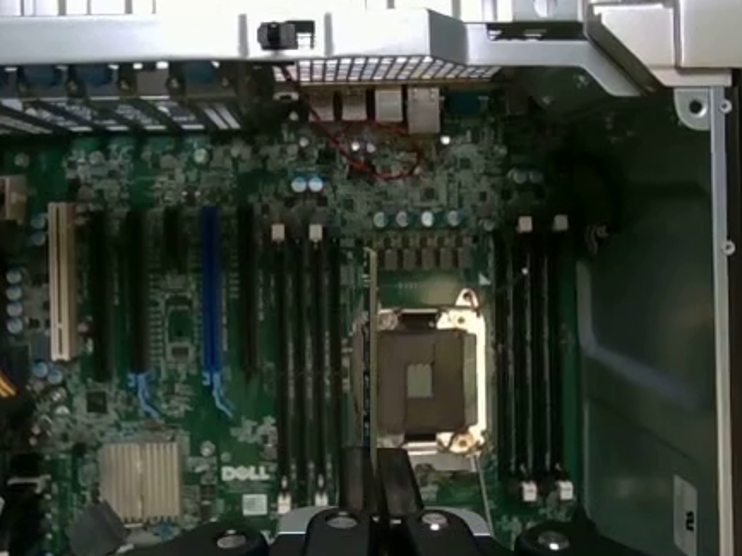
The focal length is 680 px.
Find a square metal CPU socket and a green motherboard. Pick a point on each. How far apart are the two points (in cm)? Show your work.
Square metal CPU socket: at (425, 366), depth ≈ 38.4 cm
Green motherboard: at (225, 301), depth ≈ 38.4 cm
Difference in the image plane ≈ 12.0 cm
Depth difference = 38.4 − 38.4 = 0.0 cm
Distance = √(difference in the image plane² + depth difference²) = √(12.0² + 0.0²) = 12.0 cm
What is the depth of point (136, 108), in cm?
30.5
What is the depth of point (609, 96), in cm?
25.8
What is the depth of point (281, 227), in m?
0.367
